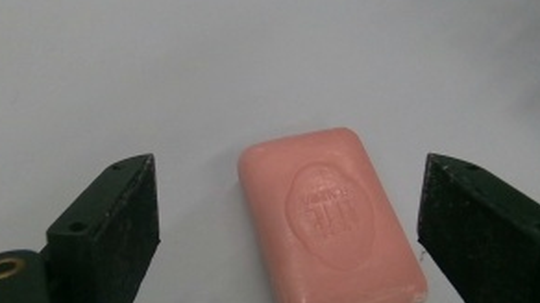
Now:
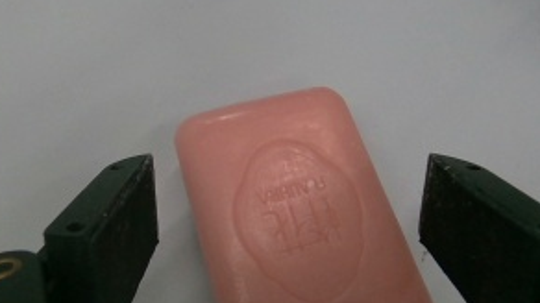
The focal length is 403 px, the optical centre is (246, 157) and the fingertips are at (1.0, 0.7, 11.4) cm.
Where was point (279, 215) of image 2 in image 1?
[317, 212]
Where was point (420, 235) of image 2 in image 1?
[419, 235]
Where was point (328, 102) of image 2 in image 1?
[347, 137]
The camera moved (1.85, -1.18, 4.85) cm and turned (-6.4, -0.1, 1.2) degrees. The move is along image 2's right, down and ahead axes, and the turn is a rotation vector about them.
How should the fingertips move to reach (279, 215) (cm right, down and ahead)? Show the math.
Match in image 1: (317, 212)
Lens distortion: small
With the camera's turn undone = (317, 212) rotated by (6.4, 0.1, -1.2) degrees = (318, 165)
Shift in y = 165 − 215 = -50 px
Pixels from centre = 165 − 157 = 8 px
Depth = (focal length × move down − pixels from centre × move ahead) ÷ shift = (403 × (-1.18) − 8 × 4.85) ÷ (-50) = (-475.54 − 38.8) ÷ (-50) = -514.34 ÷ (-50) = 10.3 cm
Right of the camera = (x − centre x) × depth ÷ focal length = (279 − 246) × 10.3 ÷ 403 = 0.8 cm
Down from the camera = (y − centre y) × depth ÷ focal length = (215 − 157) × 10.3 ÷ 403 = 1.5 cm
From the fingertips = (right, down, depth) − fingertips = (0.8, 1.5, 10.3) − (1.0, 0.7, 11.4) = (-0.2, 0.8, -1.1) cm
Would the fingertips close on that exact spot? yes
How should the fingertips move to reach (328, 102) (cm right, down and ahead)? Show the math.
Match in image 1: (347, 137)
Lens distortion: small
With the camera's turn undone = (347, 137) rotated by (6.4, 0.1, -1.2) degrees = (348, 89)
Shift in x = 348 − 328 = 20 px
Pixels from centre = 348 − 246 = 102 px
Depth = (focal length × move right − pixels from centre × move ahead) ÷ shift = (403 × 1.85 − 102 × 4.85) ÷ 20 = (745.55 − 494.7) ÷ 20 = 250.85 ÷ 20 = 12.5 cm
Right of the camera = (x − centre x) × depth ÷ focal length = (328 − 246) × 12.5 ÷ 403 = 2.5 cm
Down from the camera = (y − centre y) × depth ÷ focal length = (102 − 157) × 12.5 ÷ 403 = -1.7 cm
From the fingertips = (right, down, depth) − fingertips = (2.5, -1.7, 12.5) − (1.0, 0.7, 11.4) = (1.5, -2.4, 1.1) cm
Would the fingertips close on that exact spot? no
